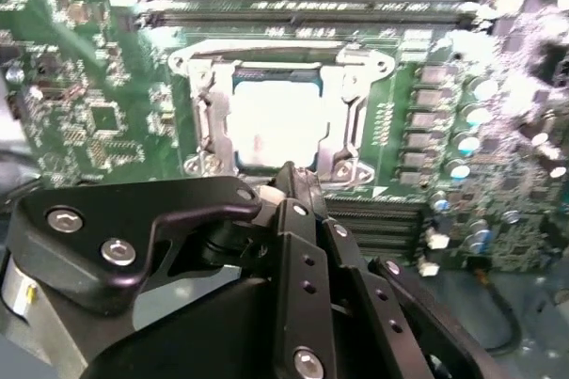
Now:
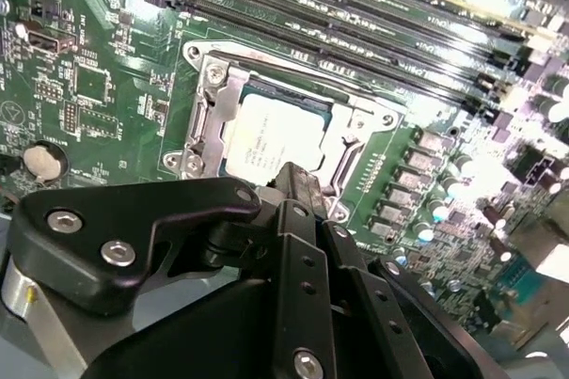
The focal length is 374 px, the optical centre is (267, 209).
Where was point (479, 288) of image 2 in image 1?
[540, 213]
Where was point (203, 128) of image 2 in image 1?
[209, 128]
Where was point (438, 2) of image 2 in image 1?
out of view
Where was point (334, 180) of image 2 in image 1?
[346, 141]
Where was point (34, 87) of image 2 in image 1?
[62, 136]
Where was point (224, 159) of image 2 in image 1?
[235, 152]
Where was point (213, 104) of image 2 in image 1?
[209, 104]
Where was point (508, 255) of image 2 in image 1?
[561, 170]
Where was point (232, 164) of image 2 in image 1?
[244, 154]
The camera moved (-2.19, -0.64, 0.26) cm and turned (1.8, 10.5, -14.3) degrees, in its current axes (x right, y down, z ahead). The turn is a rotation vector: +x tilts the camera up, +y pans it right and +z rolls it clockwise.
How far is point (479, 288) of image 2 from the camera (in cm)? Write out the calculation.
Same point in image 1: (540, 213)
Lens distortion: small
With the camera's turn undone = (540, 213) rotated by (-1.8, -10.5, 14.3) degrees = (438, 276)
Parallax in x = 438 - 479 = -41 px
Pixels from centre = 438 - 267 = 171 px
Depth = (focal length * move right - pixels from centre * move ahead) / parallax = (374 * (-2.19) - 171 * 0.26) / (-41) = (-819.06 - 44.46) / (-41) = -863.52 / (-41) = 21.1 cm
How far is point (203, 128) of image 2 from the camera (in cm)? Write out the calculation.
Same point in image 1: (209, 128)
Lens distortion: small
With the camera's turn undone = (209, 128) rotated by (-1.8, -10.5, 14.3) degrees = (159, 116)
Parallax in x = 159 - 203 = -44 px
Pixels from centre = 159 - 267 = -108 px
Depth = (focal length * move right - pixels from centre * move ahead) / parallax = (374 * (-2.19) - (-108) * 0.26) / (-44) = (-819.06 - (-28.08)) / (-44) = -790.98 / (-44) = 18.0 cm
